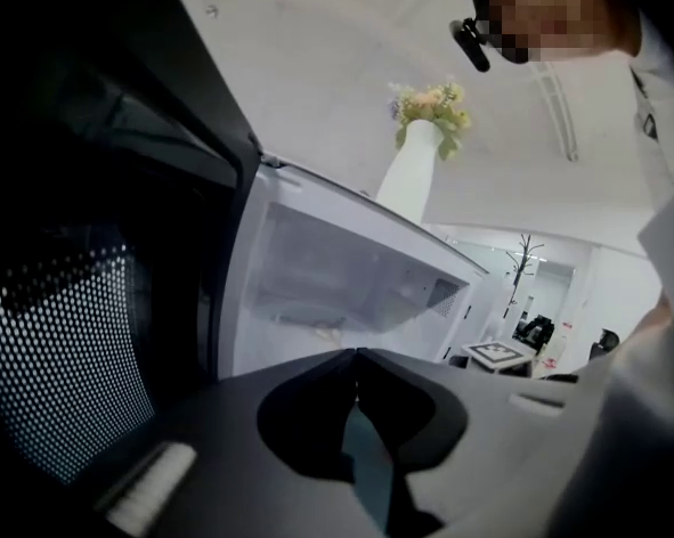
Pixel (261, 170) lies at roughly 0.10 m from the camera.
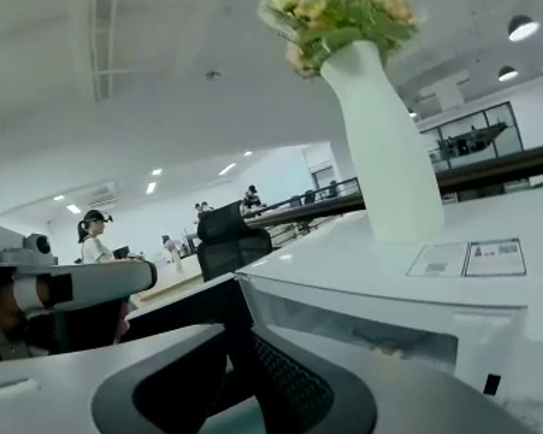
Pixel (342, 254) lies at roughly 0.27 m from the camera.
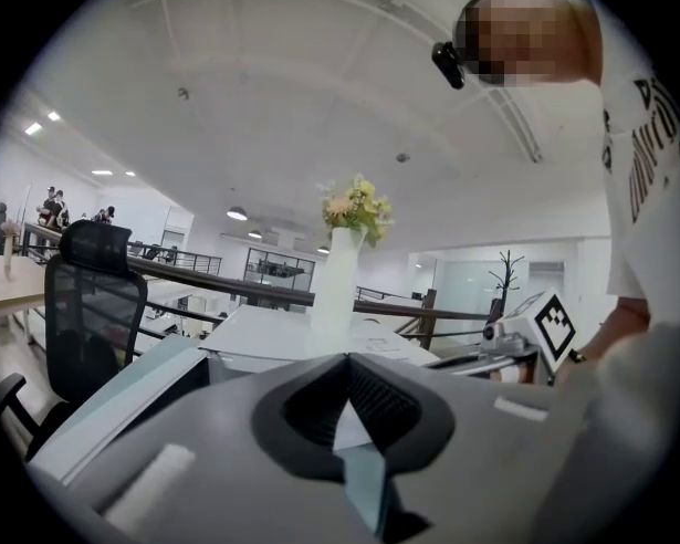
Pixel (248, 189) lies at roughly 3.72 m from the camera.
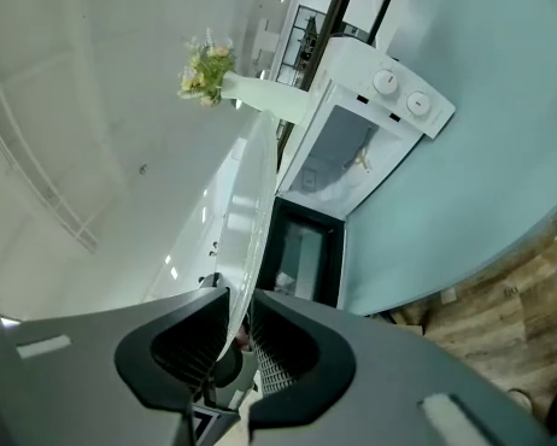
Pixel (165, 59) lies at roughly 2.02 m from the camera.
